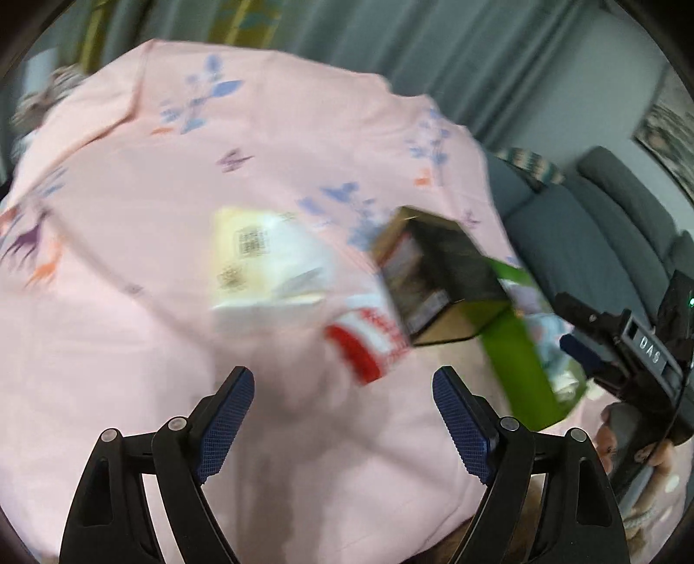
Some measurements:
Q1. Work out whether the spot at pixel (x=433, y=513) or the spot at pixel (x=446, y=239) is the more distant one.
A1. The spot at pixel (x=446, y=239)

Q2. How far into the scene is the spot at pixel (x=416, y=233), counting from the camera? Measure in inches. Round it.
A2. About 11 inches

Q3. Depth of the spot at pixel (x=497, y=223) from the viewer? Measure in inches. Round it.
A3. About 26 inches

Q4. Give me the depth of the spot at pixel (x=451, y=421). Measure in inches. Round it.
A4. About 4 inches

Q5. what depth is the spot at pixel (x=507, y=125) at
Measure in inches. Round it.
A5. About 40 inches

Q6. Quick check: how far is the spot at pixel (x=451, y=421) from the spot at pixel (x=507, y=125)? Measure in inches. Round it.
A6. About 62 inches

Q7. Based on this photo, what's the distance between the spot at pixel (x=416, y=233) and the spot at pixel (x=497, y=223)? Measure in inches. Round it.
A7. About 22 inches

